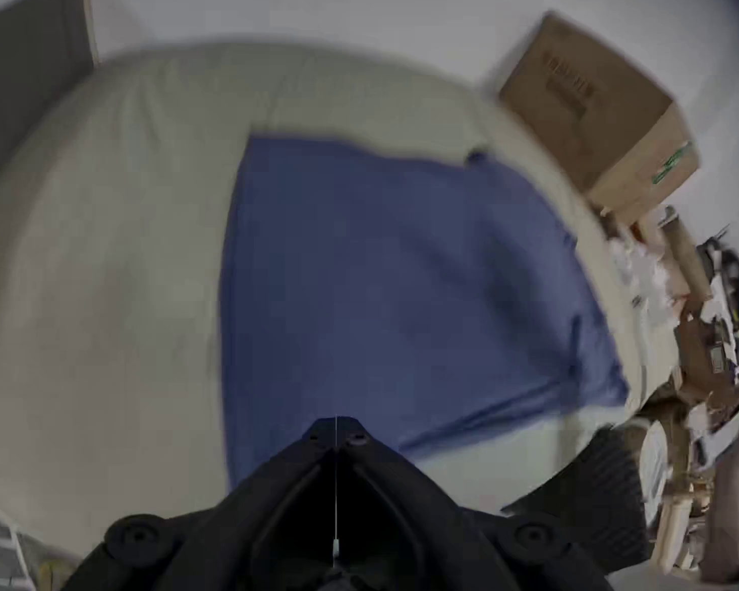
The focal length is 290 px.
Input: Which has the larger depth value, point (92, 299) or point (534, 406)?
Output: Point (534, 406).
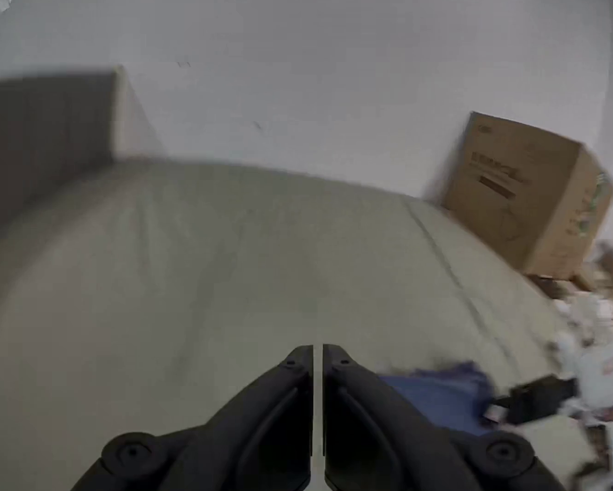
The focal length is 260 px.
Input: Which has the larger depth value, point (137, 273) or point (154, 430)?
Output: Point (137, 273).
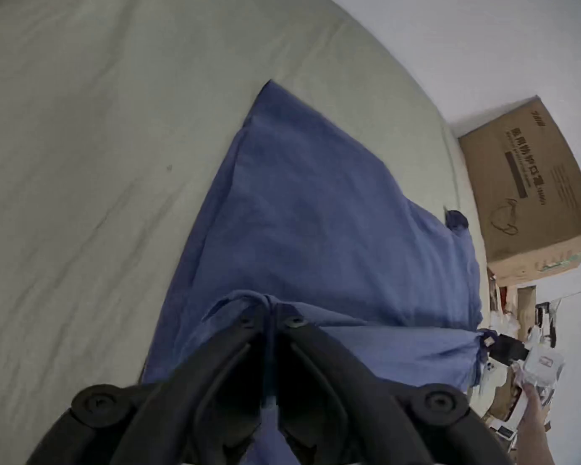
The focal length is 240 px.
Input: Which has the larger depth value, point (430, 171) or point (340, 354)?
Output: Point (430, 171).
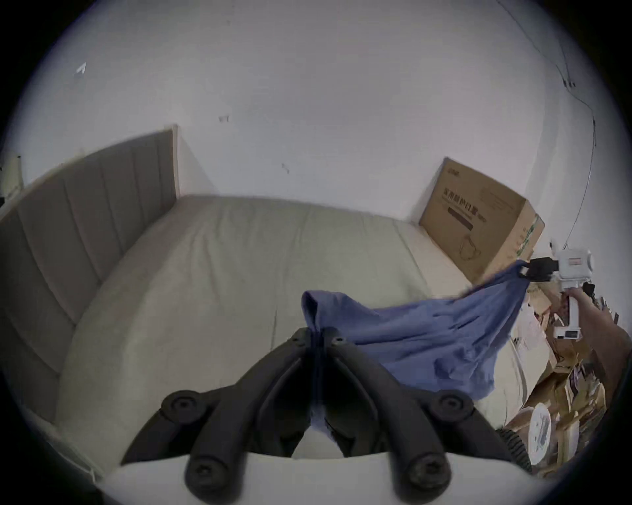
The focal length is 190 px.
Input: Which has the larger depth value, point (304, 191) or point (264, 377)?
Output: Point (304, 191).
